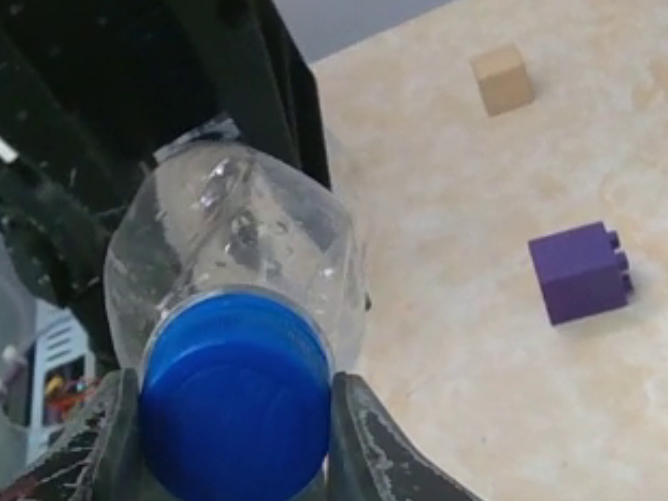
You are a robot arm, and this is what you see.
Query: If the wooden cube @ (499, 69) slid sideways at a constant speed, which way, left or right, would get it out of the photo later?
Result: left
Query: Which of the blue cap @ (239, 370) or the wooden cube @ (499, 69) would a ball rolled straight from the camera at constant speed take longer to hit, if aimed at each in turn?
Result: the wooden cube
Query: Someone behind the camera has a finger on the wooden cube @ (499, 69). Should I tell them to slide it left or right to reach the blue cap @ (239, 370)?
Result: left
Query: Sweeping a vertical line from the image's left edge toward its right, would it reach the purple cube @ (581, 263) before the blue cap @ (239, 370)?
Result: no
